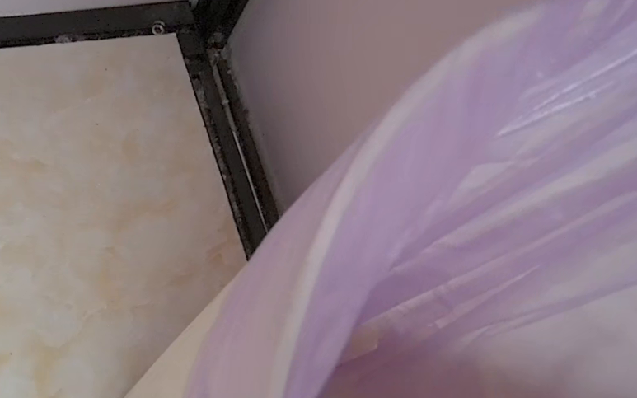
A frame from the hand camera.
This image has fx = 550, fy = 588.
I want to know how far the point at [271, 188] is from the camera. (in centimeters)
49.3 cm
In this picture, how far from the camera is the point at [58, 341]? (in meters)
0.332 m
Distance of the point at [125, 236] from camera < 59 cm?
Yep
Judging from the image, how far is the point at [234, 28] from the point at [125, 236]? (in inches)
8.9 in
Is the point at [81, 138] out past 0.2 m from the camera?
Yep
